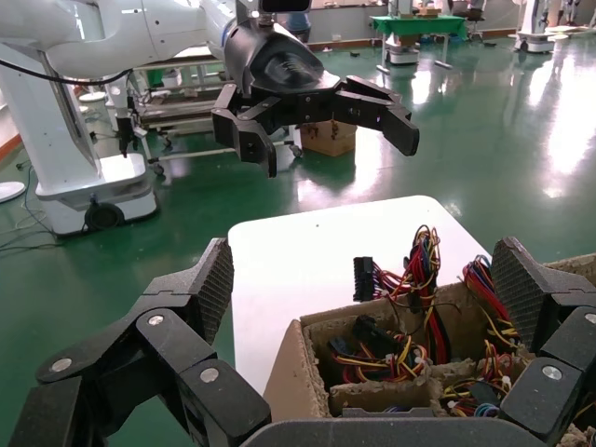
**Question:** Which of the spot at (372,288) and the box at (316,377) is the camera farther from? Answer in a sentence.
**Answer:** Out of the spot at (372,288) and the box at (316,377), the one further from the camera is the spot at (372,288).

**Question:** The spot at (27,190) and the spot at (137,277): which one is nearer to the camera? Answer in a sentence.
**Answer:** In the comparison between the spot at (27,190) and the spot at (137,277), the closer to the camera is the spot at (137,277).

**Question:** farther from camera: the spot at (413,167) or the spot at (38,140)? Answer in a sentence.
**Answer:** For the spot at (413,167) versus the spot at (38,140), the deeper object is the spot at (413,167).

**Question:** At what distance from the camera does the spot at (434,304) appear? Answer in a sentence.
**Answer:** The estimated depth of the spot at (434,304) from the camera is 0.4 m.

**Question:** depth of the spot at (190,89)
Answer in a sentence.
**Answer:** The distance from the camera to the spot at (190,89) is 3.4 m.

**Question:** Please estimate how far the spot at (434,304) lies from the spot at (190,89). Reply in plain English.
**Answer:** Straight-line distance, the spot at (434,304) to the spot at (190,89): 3.4 m.

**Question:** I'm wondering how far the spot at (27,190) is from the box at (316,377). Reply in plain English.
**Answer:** Straight-line distance, the box at (316,377) to the spot at (27,190): 3.4 m.

